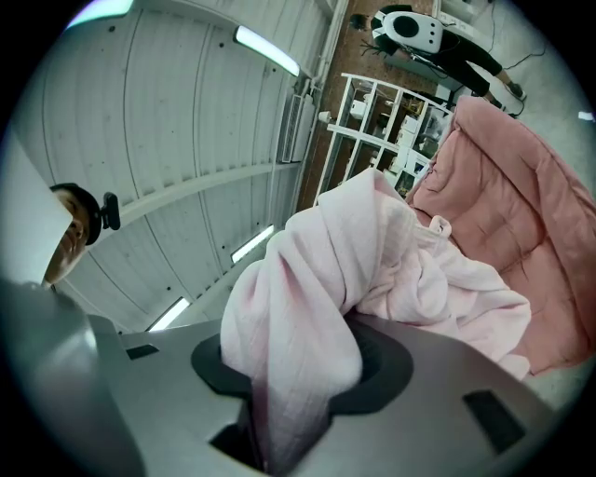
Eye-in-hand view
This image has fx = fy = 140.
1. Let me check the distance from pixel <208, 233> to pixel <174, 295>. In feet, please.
4.4 ft
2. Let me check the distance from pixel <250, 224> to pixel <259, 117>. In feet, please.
7.5 ft
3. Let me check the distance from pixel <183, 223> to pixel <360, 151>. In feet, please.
12.3 ft
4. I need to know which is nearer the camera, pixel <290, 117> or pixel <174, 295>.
Pixel <174, 295>
